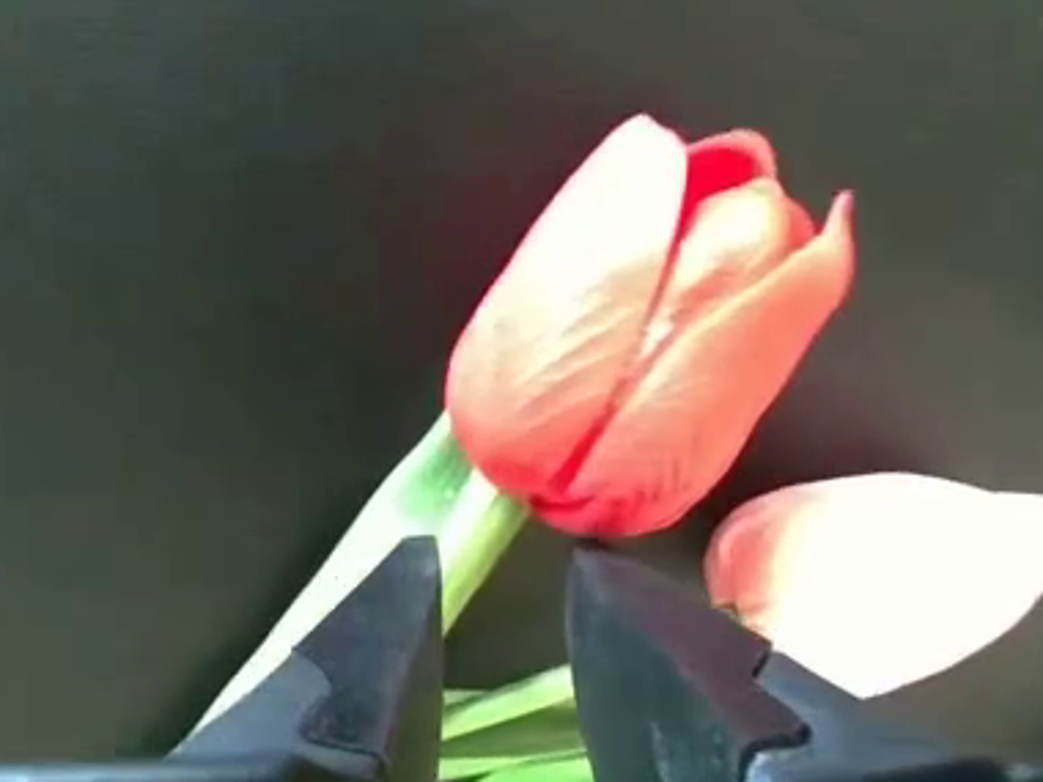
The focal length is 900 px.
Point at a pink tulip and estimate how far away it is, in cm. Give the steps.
Position in the image: (904, 574)
Edge pixels: (882, 472), (919, 678)
Apparent size = sqrt((919 - 882)^2 + (678 - 472)^2) = 209 px
Physical size: about 2.7 cm
Depth = focal length * physical size / apparent size = 900 * 2.7 / 209 = 11.6 cm
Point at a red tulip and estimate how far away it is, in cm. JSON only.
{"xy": [657, 327], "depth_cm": 9.1}
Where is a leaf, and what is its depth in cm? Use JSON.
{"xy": [506, 736], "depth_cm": 13.7}
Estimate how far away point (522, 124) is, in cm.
10.8
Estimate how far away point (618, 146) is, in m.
0.095
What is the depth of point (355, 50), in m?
0.102
